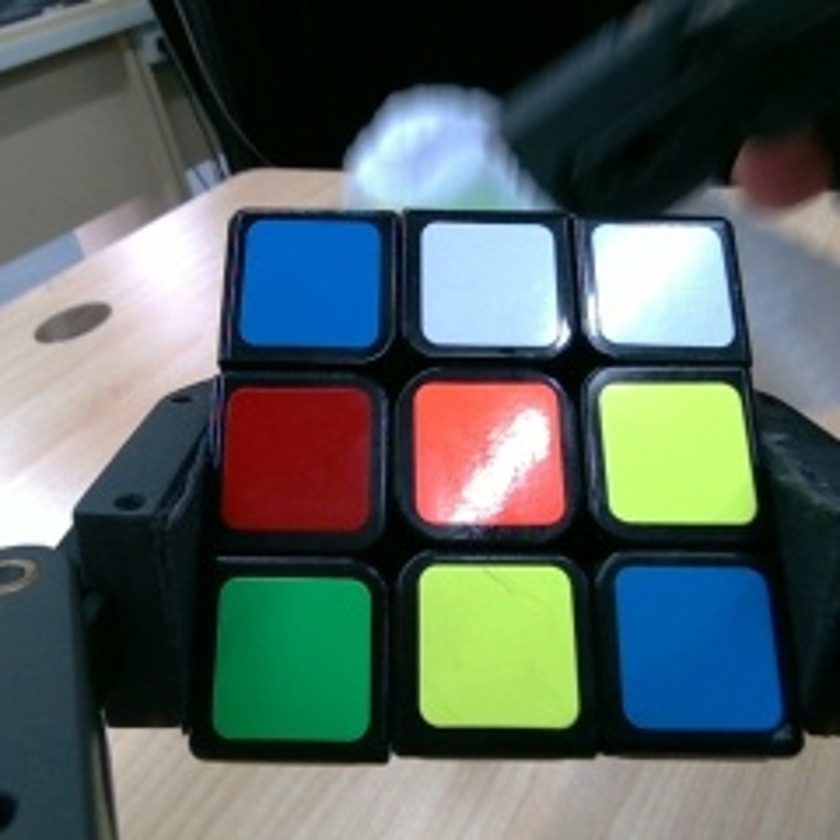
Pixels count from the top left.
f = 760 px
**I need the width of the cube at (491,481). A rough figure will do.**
around 6 cm

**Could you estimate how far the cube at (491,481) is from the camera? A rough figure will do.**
around 8 cm

